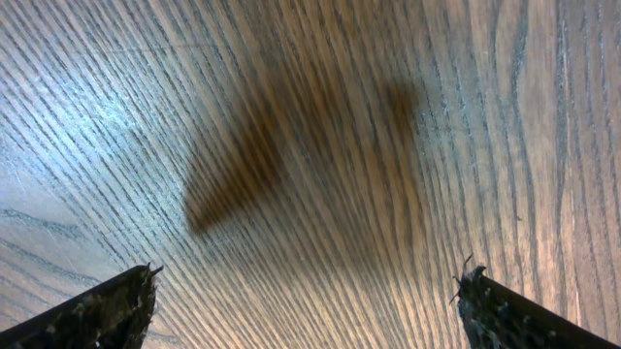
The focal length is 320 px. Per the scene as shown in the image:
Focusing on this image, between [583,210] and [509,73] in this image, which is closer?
[509,73]

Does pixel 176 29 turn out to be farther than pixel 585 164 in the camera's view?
No

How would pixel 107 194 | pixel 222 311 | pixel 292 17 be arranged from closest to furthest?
pixel 292 17 → pixel 107 194 → pixel 222 311

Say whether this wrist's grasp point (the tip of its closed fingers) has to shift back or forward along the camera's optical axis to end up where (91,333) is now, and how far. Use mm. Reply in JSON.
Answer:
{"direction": "back", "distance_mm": 26}

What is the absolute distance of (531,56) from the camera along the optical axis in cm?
9.0

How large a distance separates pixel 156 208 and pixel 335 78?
0.242 ft

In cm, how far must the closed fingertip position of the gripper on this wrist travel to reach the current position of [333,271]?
2.8

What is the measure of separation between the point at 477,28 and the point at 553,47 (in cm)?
2.4

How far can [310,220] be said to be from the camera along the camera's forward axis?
0.111 metres

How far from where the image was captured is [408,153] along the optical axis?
0.102 meters

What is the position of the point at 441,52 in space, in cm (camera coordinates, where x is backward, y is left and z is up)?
(-8.9, -3.7, 3.5)

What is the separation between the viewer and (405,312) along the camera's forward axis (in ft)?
0.431

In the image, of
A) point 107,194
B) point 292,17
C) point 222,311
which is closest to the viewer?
point 292,17

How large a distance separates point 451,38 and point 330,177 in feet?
0.177

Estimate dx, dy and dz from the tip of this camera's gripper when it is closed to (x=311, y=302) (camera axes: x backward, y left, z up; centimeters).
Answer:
(-3.2, -0.1, -1.8)

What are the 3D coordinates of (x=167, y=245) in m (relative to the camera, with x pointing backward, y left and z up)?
(-0.114, 0.052, -0.026)

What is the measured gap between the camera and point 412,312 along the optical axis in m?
0.131

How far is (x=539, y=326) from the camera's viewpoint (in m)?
0.064

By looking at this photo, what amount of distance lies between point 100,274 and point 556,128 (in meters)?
0.168

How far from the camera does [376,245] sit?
0.116 metres

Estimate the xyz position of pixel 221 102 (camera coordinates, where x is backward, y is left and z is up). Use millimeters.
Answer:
(-93, 27, 22)

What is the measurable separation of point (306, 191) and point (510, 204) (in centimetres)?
7.3

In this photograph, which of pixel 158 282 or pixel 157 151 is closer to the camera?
pixel 157 151

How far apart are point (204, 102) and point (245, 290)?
0.242 feet

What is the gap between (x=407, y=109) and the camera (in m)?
0.096

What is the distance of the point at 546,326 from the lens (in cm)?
6.3

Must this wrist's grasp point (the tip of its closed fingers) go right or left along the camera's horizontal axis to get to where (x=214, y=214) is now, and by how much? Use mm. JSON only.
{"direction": "left", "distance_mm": 33}
